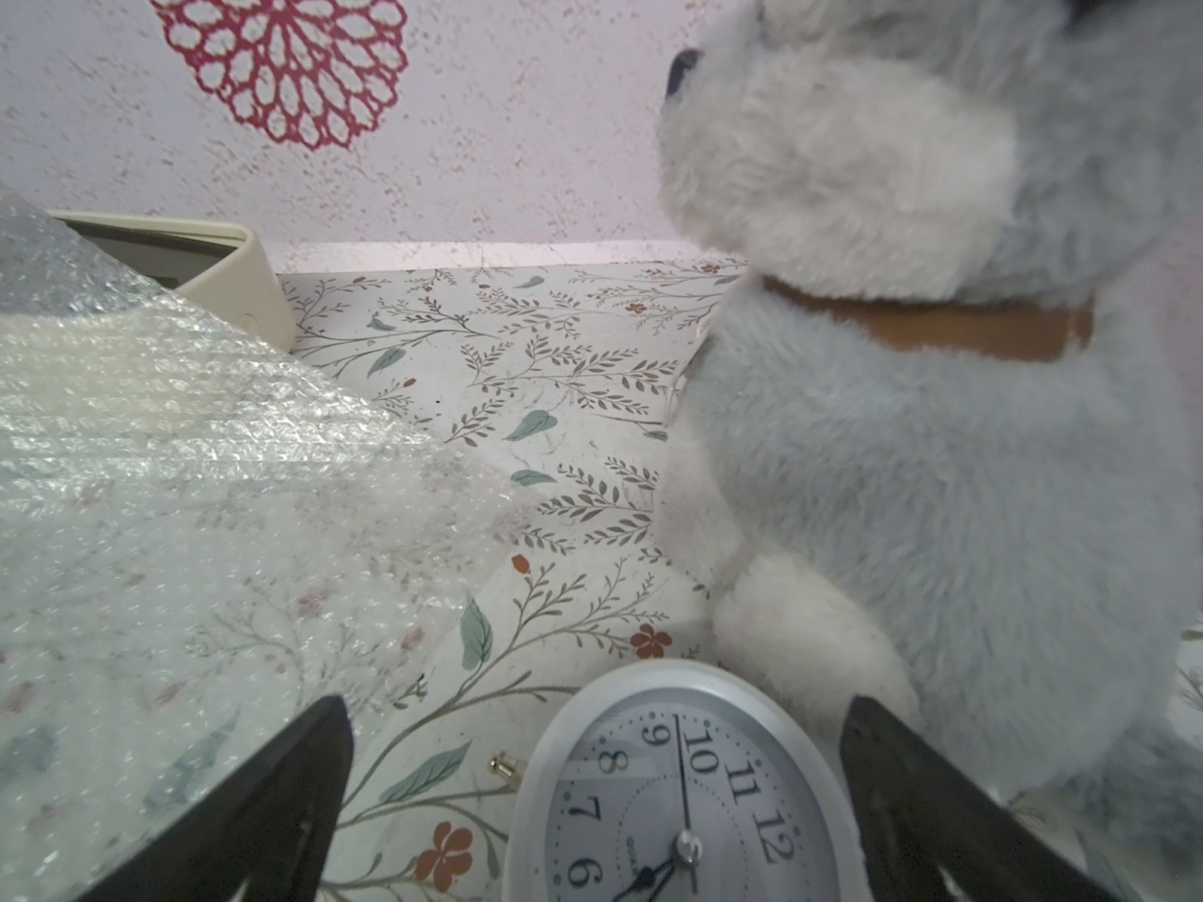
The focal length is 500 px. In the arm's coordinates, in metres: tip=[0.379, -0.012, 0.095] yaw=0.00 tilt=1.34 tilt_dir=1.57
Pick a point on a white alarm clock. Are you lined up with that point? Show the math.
White alarm clock: pixel (681, 797)
Where the gripper would land if lowered vertically: (602, 814)
Gap right in the picture ≈ 0.020 m
Gap up in the picture ≈ 0.004 m
Picture right, in the arm's axes = (cos(yaw), sin(yaw)) = (cos(0.00), sin(0.00)) = (1.000, 0.000)
Picture up, in the arm's axes = (-sin(yaw), cos(yaw)) = (0.000, 1.000)
Move = gap right × picture right + gap up × picture up = 0.020 × (1.000, 0.000) + 0.004 × (0.000, 1.000) = (0.020, 0.004) m
New position = tip + move = (0.379, -0.012) + (0.020, 0.004) = (0.399, -0.008) m
Distance to move = √(0.020² + 0.004²) = 0.02040 m
Lined up (within 0.02 m)? 0.02040 ≥ 0.02, so no
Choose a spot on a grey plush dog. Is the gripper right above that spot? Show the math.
Grey plush dog: pixel (931, 509)
Where the gripper would land if lowered vertically: (602, 814)
Gap right in the picture ≈ 0.076 m
Gap up in the picture ≈ 0.039 m
Picture right, in the arm's axes = (cos(yaw), sin(yaw)) = (cos(0.00), sin(0.00)) = (1.000, 0.000)
Picture up, in the arm's axes = (-sin(yaw), cos(yaw)) = (0.000, 1.000)
Move = gap right × picture right + gap up × picture up = 0.076 × (1.000, 0.000) + 0.039 × (0.000, 1.000) = (0.076, 0.039) m
New position = tip + move = (0.379, -0.012) + (0.076, 0.039) = (0.455, 0.027) m
Distance to move = √(0.076² + 0.039²) = 0.085 m
Lined up (within 0.02 m)? 0.085 ≥ 0.02, so no
